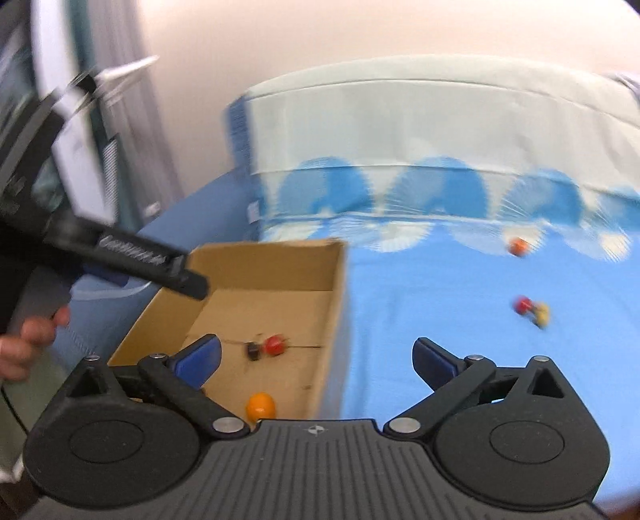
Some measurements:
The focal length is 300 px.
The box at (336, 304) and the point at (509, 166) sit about 0.599 m from each other.
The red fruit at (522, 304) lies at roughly 0.433 m from the camera.
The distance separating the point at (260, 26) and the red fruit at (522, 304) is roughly 1.040 m.
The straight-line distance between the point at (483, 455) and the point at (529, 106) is 0.818 m.
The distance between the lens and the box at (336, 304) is 0.356 m.
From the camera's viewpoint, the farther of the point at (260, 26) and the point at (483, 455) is the point at (260, 26).
